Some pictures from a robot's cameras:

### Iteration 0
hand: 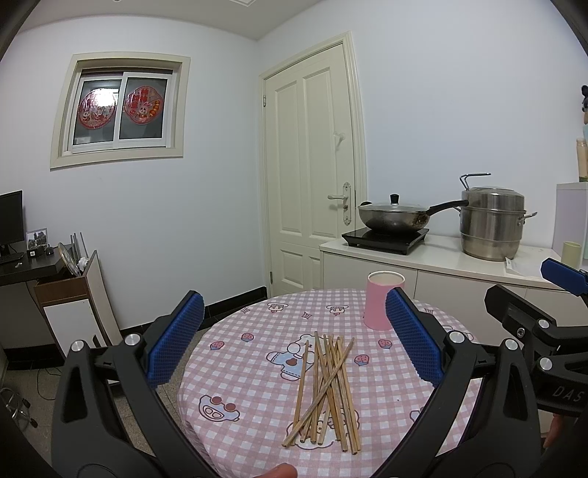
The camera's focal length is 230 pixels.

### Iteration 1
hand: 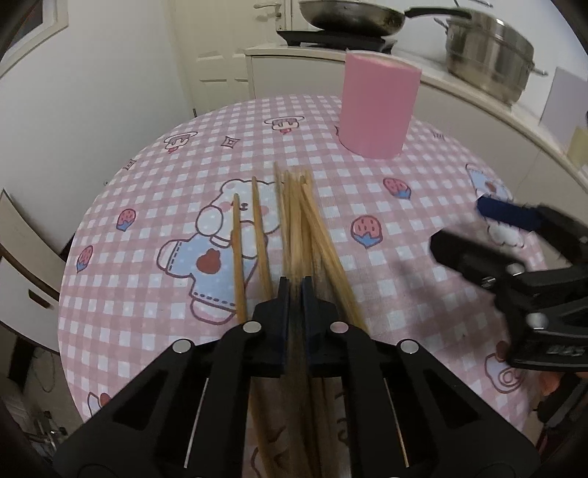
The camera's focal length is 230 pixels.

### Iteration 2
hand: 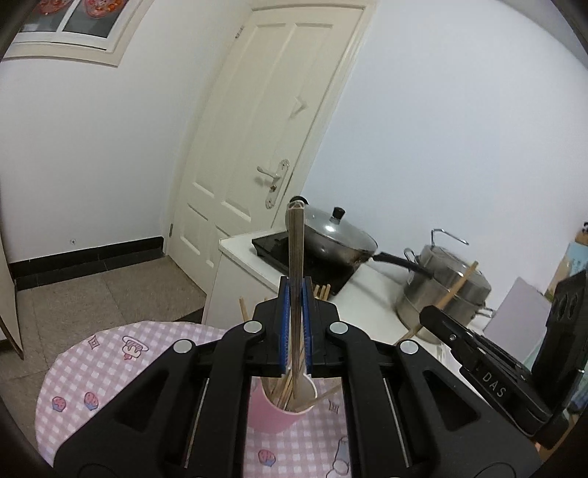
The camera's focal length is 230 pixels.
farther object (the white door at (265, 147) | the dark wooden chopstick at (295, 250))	the white door
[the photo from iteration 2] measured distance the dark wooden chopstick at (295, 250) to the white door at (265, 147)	108.0 centimetres
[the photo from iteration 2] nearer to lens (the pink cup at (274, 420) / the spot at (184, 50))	the pink cup at (274, 420)
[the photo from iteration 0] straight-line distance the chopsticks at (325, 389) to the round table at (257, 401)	9.9 centimetres
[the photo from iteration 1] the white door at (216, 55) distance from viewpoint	97.2 centimetres
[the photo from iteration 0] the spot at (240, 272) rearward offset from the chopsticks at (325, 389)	162.0 centimetres
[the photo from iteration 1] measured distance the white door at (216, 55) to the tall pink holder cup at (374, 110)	128.4 centimetres
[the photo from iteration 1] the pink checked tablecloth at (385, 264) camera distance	15.3 centimetres
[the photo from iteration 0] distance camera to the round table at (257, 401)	25.2 centimetres
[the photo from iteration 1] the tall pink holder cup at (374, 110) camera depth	19.0 centimetres
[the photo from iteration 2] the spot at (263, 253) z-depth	61.9 centimetres
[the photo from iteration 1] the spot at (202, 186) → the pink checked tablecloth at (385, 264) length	17.9 centimetres
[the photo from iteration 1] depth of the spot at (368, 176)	21.3 centimetres
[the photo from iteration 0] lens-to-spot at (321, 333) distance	42.8 centimetres
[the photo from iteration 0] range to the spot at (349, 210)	132.2 centimetres
